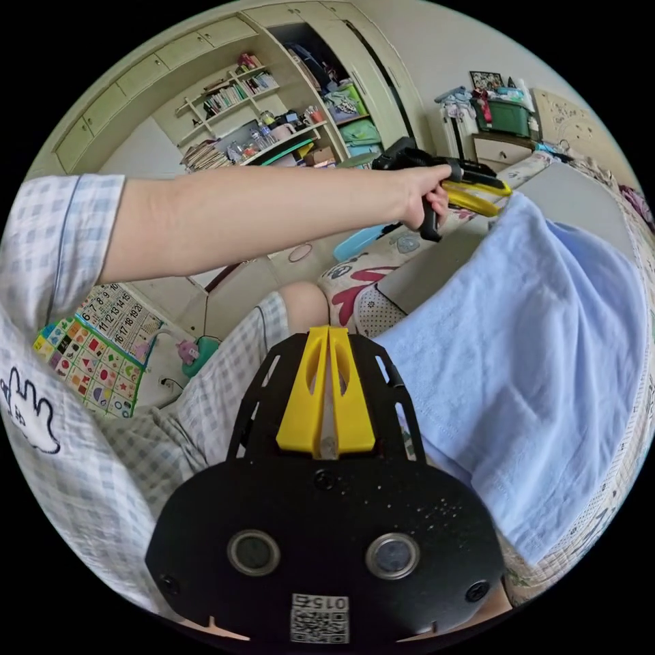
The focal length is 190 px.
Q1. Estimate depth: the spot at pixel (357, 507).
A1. Approximately 4 centimetres.

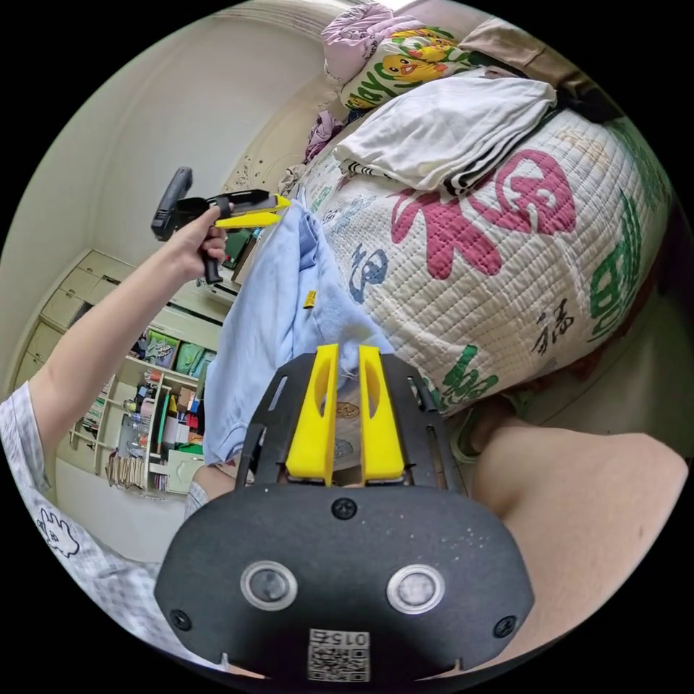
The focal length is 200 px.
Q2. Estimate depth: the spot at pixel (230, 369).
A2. Approximately 56 centimetres.

